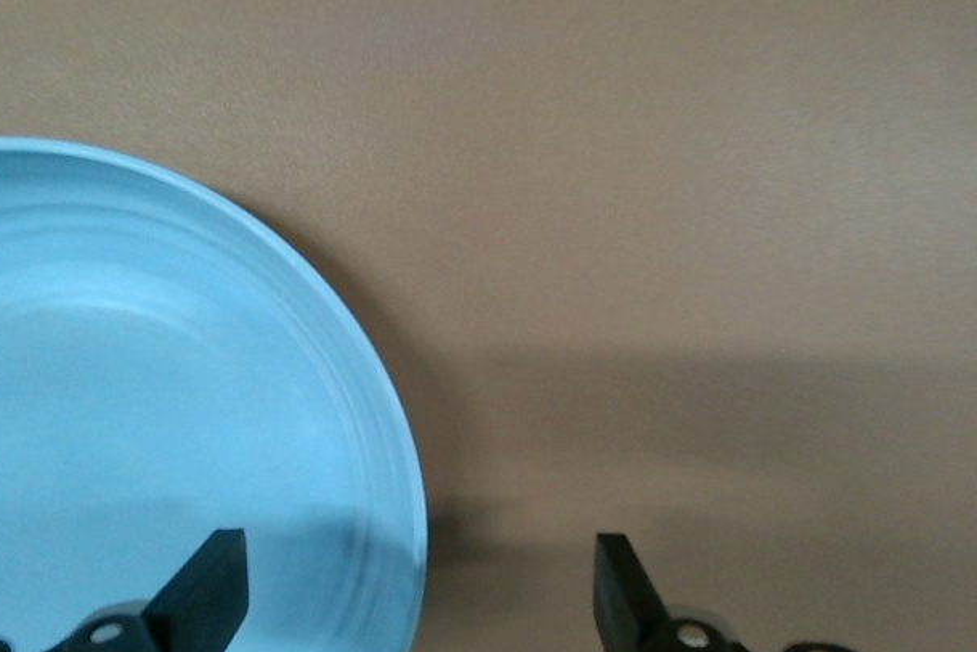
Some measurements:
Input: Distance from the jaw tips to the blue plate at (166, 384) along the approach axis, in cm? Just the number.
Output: 1.7
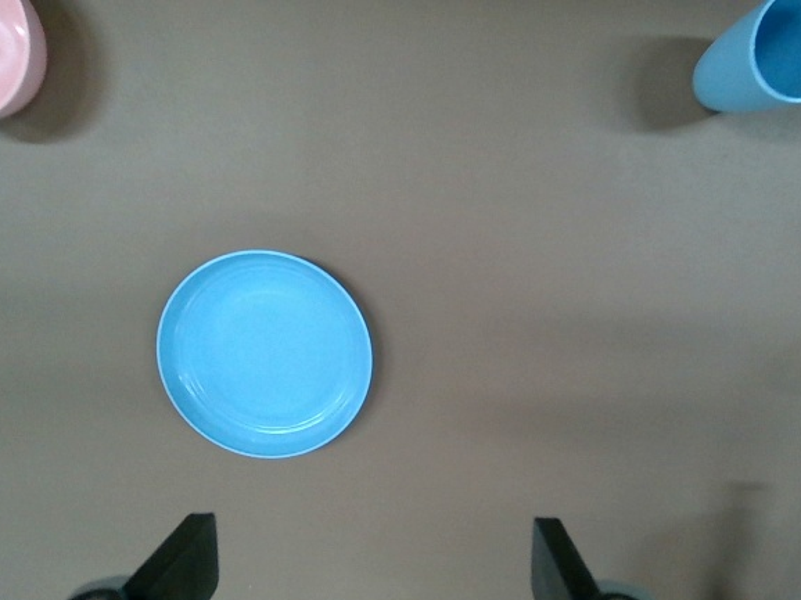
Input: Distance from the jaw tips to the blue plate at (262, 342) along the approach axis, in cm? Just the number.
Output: 35.1
